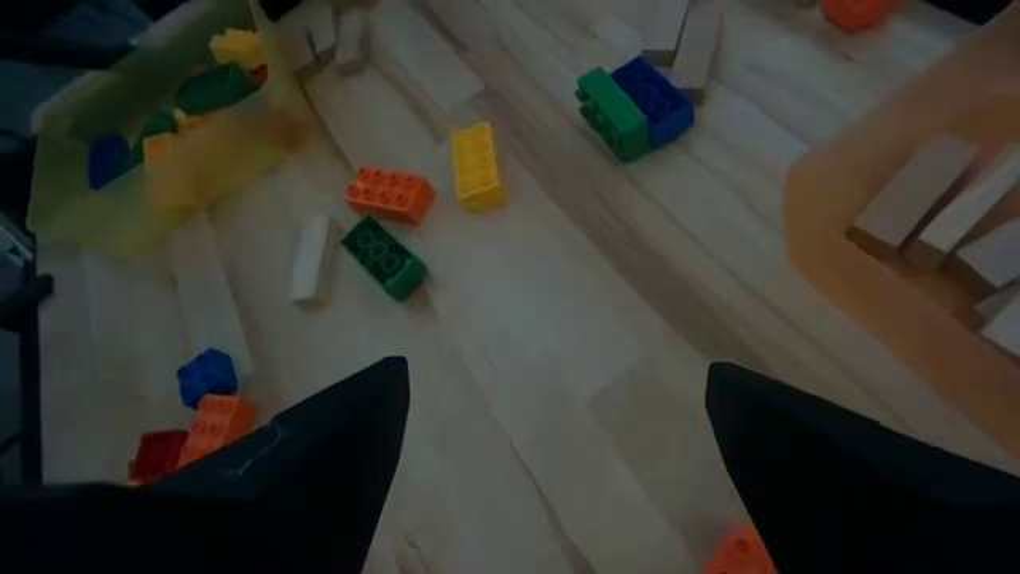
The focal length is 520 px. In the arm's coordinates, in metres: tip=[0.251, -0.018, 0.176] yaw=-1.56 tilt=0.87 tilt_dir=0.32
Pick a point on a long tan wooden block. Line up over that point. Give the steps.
Long tan wooden block: at (904, 201)
Spot straight below the gripper: (657, 477)
Gap right in the picture ≈ 0.146 m
Gap up in the picture ≈ 0.133 m
Picture right, in the arm's axes = (cos(yaw), sin(yaw)) = (cos(-1.56), sin(-1.56)) = (0.011, -1.000)
Picture up, in the arm's axes = (-sin(yaw), cos(yaw)) = (1.000, 0.011)
Move = gap right × picture right + gap up × picture up = 0.146 × (0.011, -1.000) + 0.133 × (1.000, 0.011) = (0.135, -0.145) m
Goal = tip + move = (0.251, -0.018) + (0.135, -0.145) = (0.386, -0.163) m
Length of the move = √(0.135² + (-0.145)²) = 0.198 m
Already lined up (within 0.02 m)? 0.198 ≥ 0.02, so no
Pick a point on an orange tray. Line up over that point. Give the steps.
Orange tray: at (912, 305)
Spot straight below the gripper: (657, 477)
Gap right in the picture ≈ 0.128 m
Gap up in the picture ≈ 0.070 m
Picture right, in the arm's axes = (cos(yaw), sin(yaw)) = (cos(-1.56), sin(-1.56)) = (0.011, -1.000)
Picture up, in the arm's axes = (-sin(yaw), cos(yaw)) = (1.000, 0.011)
Move = gap right × picture right + gap up × picture up = 0.128 × (0.011, -1.000) + 0.070 × (1.000, 0.011) = (0.071, -0.127) m
Goal = tip + move = (0.251, -0.018) + (0.071, -0.127) = (0.322, -0.145) m
Length of the move = √(0.071² + (-0.127)²) = 0.145 m
Already lined up (within 0.02 m)? 0.145 ≥ 0.02, so no
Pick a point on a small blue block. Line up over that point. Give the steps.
Small blue block: at (207, 375)
Spot straight below the gripper: (657, 477)
Gap right in the picture ≈ -0.301 m
Gap up in the picture ≈ 0.075 m
Picture right, in the arm's axes = (cos(yaw), sin(yaw)) = (cos(-1.56), sin(-1.56)) = (0.011, -1.000)
Picture up, in the arm's axes = (-sin(yaw), cos(yaw)) = (1.000, 0.011)
Move = gap right × picture right + gap up × picture up = -0.301 × (0.011, -1.000) + 0.075 × (1.000, 0.011) = (0.072, 0.302) m
Goal = tip + move = (0.251, -0.018) + (0.072, 0.302) = (0.323, 0.284) m
Length of the move = √(0.072² + 0.302²) = 0.310 m
Already lined up (within 0.02 m)? 0.310 ≥ 0.02, so no
